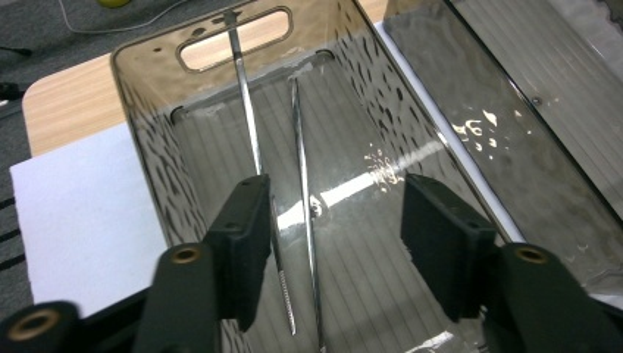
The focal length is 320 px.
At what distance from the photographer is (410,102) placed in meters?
0.186

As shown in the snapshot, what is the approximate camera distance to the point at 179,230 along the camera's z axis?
178mm

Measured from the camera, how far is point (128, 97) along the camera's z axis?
0.630ft

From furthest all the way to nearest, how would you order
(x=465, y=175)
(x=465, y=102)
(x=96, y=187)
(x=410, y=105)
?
(x=96, y=187) → (x=465, y=102) → (x=410, y=105) → (x=465, y=175)

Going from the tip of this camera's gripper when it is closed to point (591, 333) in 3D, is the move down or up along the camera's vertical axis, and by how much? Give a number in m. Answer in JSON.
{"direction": "down", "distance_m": 0.016}

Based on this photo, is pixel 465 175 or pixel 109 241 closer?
pixel 465 175

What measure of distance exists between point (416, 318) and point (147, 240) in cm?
19.7

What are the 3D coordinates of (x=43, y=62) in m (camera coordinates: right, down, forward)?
(-0.953, -0.407, 1.125)

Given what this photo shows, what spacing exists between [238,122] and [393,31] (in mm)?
153

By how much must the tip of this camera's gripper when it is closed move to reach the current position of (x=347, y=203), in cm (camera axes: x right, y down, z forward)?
(1.7, 1.2, 12.3)

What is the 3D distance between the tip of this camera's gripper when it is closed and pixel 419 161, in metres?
0.111

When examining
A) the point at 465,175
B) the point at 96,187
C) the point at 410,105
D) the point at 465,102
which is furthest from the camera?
the point at 96,187

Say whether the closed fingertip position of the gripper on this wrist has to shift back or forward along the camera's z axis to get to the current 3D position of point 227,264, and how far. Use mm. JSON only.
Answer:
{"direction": "back", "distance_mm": 43}

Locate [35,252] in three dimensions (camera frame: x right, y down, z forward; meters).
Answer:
(-0.202, 0.055, 0.231)

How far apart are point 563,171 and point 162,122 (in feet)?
0.852

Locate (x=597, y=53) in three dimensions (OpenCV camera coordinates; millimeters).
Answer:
(243, -105, 269)

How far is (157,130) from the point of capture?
8.61 inches

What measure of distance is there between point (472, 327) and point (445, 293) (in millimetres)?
162

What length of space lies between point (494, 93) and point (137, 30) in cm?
131.0

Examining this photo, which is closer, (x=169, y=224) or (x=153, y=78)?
(x=169, y=224)

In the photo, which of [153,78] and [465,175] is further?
[153,78]

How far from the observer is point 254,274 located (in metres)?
0.077

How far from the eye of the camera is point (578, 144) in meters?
0.246

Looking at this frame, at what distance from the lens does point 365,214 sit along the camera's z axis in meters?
0.233

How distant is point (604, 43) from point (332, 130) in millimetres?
239

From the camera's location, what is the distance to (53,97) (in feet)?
0.976

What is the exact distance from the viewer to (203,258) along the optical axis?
65 millimetres
